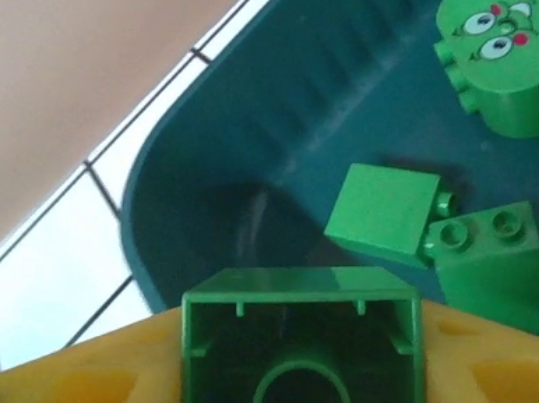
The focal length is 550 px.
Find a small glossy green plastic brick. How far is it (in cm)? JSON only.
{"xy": [268, 353], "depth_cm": 7.8}
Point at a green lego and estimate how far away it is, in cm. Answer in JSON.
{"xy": [504, 50], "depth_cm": 19.6}
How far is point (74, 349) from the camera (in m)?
0.074
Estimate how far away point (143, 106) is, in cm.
35.5
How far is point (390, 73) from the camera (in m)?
0.258
